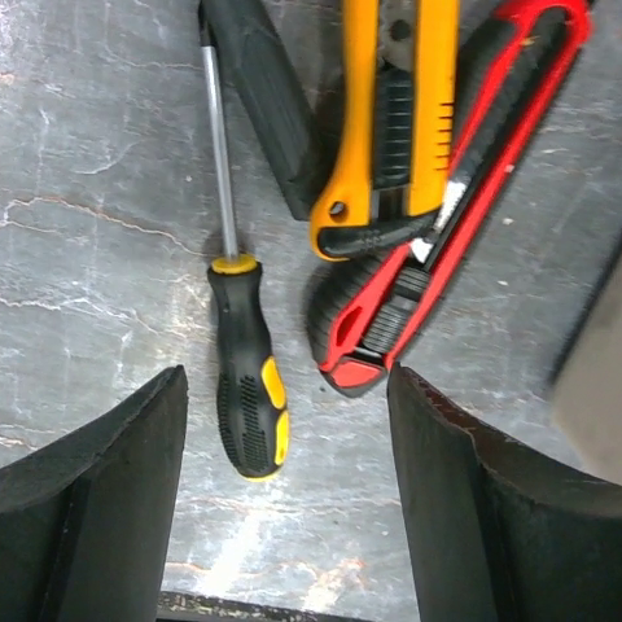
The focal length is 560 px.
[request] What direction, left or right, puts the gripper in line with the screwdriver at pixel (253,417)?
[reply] left
